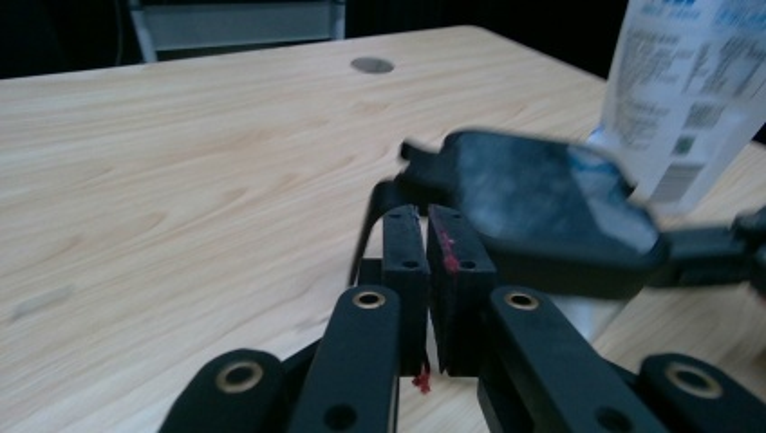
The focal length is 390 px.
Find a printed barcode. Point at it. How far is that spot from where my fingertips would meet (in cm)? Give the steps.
Where the fingertips would meet: at (416, 242), depth ≈ 11.4 cm
Printed barcode: at (680, 175), depth ≈ 25.7 cm
Ahead = object depth − fingertip depth = 25.7 − 11.4 = 14.3 cm
Right of the fingertips ≈ 18.6 cm
Down from the fingertips ≈ -3.5 cm
Straight-line distance = √(ahead² + right² + down²) = √(14.3² + 18.6² + (-3.5)²) = 23.7 cm
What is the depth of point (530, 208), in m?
0.137
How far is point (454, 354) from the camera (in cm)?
7.9
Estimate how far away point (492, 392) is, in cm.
7.2
